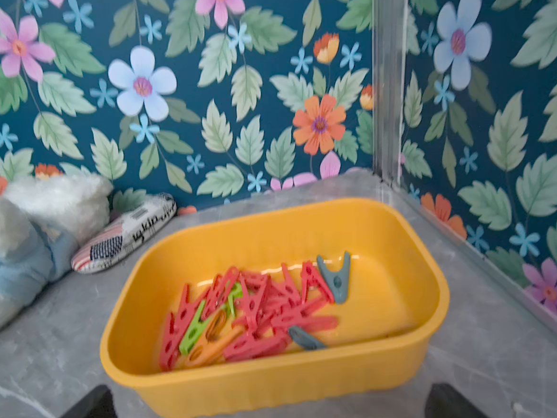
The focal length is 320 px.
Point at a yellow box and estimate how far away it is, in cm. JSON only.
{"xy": [392, 311], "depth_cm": 28.2}
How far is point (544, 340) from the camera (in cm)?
24.4
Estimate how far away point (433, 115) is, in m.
0.417
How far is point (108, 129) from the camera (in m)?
0.462
